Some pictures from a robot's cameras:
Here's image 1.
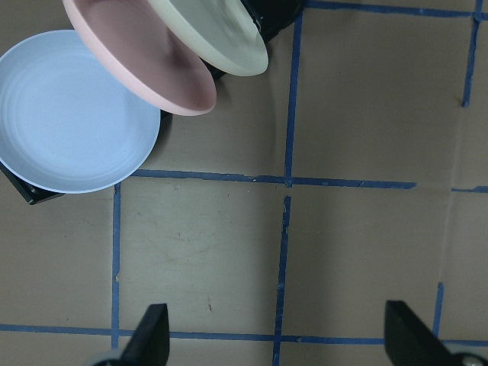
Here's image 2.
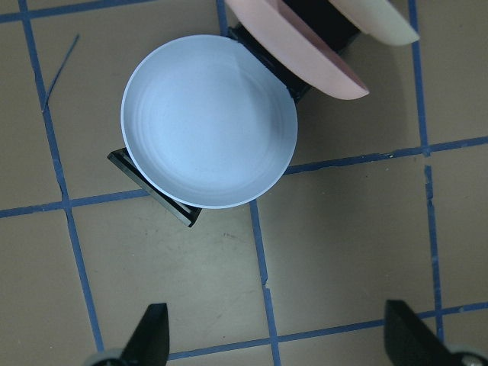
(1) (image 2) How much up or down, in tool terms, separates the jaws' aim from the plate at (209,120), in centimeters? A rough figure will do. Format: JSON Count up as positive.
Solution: {"up_cm": 10}
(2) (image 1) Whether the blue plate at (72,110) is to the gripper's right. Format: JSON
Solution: {"value": false}
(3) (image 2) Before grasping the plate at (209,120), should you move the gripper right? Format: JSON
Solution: {"value": false}
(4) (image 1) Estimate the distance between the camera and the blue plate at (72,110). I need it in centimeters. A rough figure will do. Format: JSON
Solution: {"value_cm": 47}
